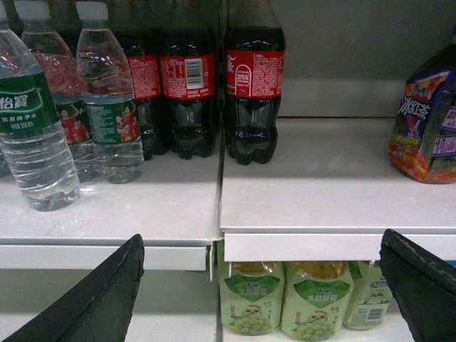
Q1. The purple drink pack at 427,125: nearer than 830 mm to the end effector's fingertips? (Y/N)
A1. Y

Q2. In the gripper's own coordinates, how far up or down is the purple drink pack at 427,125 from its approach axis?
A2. 52 mm down

